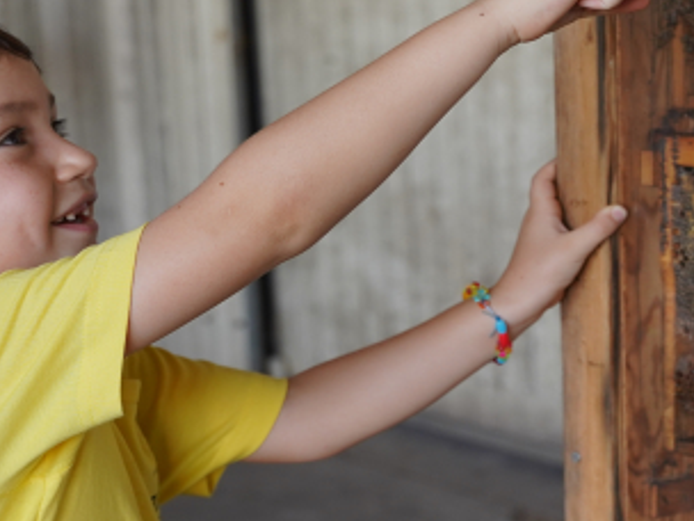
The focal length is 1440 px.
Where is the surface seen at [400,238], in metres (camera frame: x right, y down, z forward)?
(0.17, -0.07, 4.57)

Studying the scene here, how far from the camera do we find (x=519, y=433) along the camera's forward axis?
434cm

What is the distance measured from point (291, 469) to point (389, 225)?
2.70 ft

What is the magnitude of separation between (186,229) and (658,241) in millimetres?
532

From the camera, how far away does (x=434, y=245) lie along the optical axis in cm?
447

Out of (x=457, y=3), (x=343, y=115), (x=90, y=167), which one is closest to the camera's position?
(x=343, y=115)

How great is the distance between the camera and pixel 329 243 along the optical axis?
4.79 m

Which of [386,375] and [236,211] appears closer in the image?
[236,211]

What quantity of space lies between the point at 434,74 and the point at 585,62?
0.30 metres

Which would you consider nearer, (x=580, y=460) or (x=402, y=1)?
(x=580, y=460)

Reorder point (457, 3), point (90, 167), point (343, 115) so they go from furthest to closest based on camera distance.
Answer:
point (457, 3) → point (90, 167) → point (343, 115)

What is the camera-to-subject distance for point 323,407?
5.36ft

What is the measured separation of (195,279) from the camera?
3.94 ft

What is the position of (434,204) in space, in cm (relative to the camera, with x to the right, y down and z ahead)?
(27, -17, 443)

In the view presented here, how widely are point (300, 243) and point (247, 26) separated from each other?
3837 millimetres

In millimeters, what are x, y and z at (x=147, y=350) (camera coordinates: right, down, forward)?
(-224, 102, 1671)

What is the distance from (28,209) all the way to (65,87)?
3970 mm

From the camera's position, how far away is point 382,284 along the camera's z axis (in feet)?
15.3

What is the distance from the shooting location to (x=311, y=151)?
1.18m

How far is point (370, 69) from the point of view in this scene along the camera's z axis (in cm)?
120

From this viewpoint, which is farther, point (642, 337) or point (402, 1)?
point (402, 1)

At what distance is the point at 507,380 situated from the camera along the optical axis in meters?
4.34

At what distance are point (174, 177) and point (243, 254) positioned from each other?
3.97 metres
